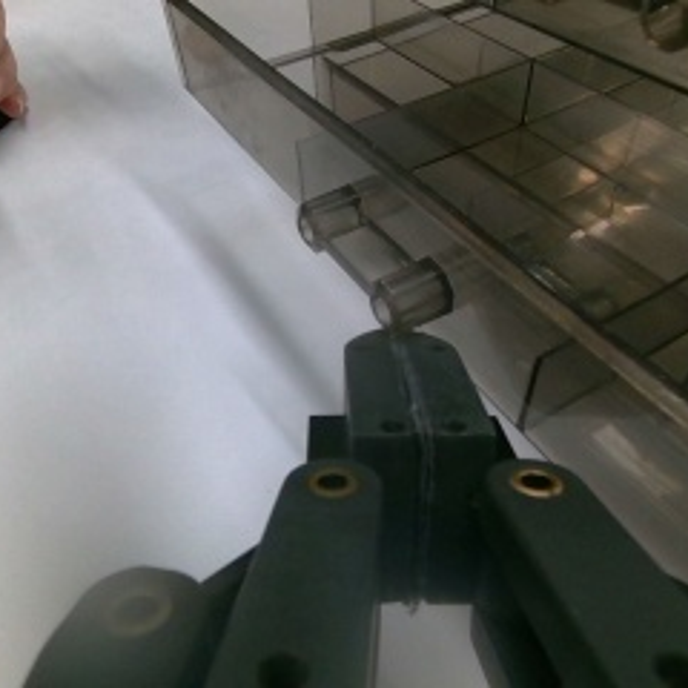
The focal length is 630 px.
<question>How long is the drawer knob physically, in centimeters?</question>
<answer>I make the drawer knob about 1.3 centimetres.</answer>
<question>How much distance separates the camera from the drawer knob, in centimeters?</question>
<answer>Maybe 9.9 centimetres.</answer>
